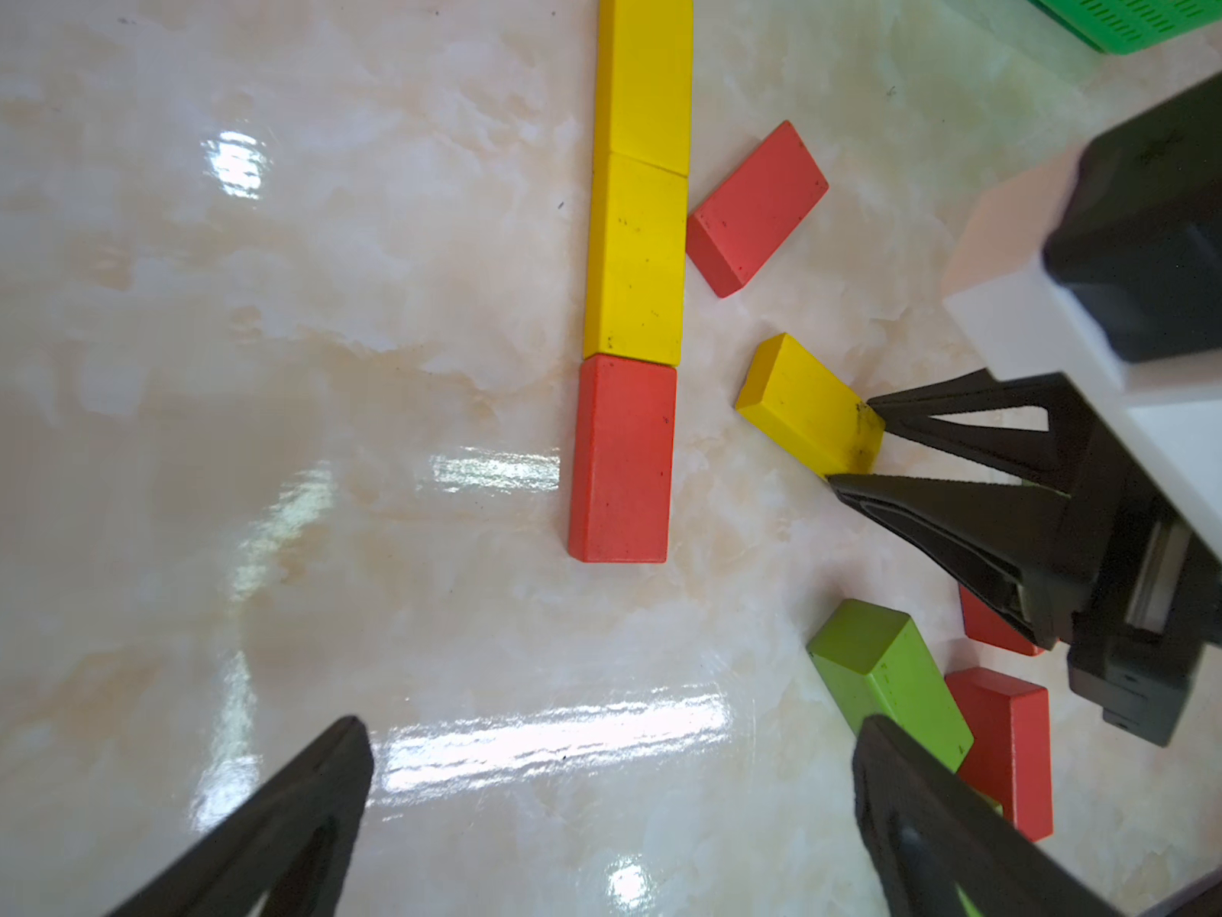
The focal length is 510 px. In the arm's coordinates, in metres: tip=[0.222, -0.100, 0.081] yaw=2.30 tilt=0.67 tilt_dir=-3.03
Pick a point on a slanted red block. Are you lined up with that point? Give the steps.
Slanted red block: pixel (1005, 769)
Going straight down, the gripper lands at: (525, 638)
Gap right in the picture ~ 0.193 m
Gap up in the picture ~ -0.066 m
Picture right, in the arm's axes = (cos(yaw), sin(yaw)) = (cos(2.30), sin(2.30)) = (-0.666, 0.746)
Picture up, in the arm's axes = (-sin(yaw), cos(yaw)) = (-0.746, -0.666)
Move = gap right * picture right + gap up * picture up = 0.193 * (-0.666, 0.746) + (-0.066) * (-0.746, -0.666) = (-0.079, 0.188) m
Target = tip + move = (0.222, -0.100) + (-0.079, 0.188) = (0.143, 0.088) m
Length of the move = sqrt((-0.079)**2 + 0.188**2) = 0.204 m
Lined up (within 0.02 m)? 0.204 >= 0.02, so no
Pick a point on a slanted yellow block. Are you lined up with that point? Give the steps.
Slanted yellow block: pixel (796, 403)
Going straight down, the gripper lands at: (525, 638)
Gap right in the picture ~ 0.096 m
Gap up in the picture ~ 0.071 m
Picture right, in the arm's axes = (cos(yaw), sin(yaw)) = (cos(2.30), sin(2.30)) = (-0.666, 0.746)
Picture up, in the arm's axes = (-sin(yaw), cos(yaw)) = (-0.746, -0.666)
Move = gap right * picture right + gap up * picture up = 0.096 * (-0.666, 0.746) + 0.071 * (-0.746, -0.666) = (-0.117, 0.024) m
Target = tip + move = (0.222, -0.100) + (-0.117, 0.024) = (0.105, -0.076) m
Length of the move = sqrt((-0.117)**2 + 0.024**2) = 0.119 m
Lined up (within 0.02 m)? 0.119 >= 0.02, so no
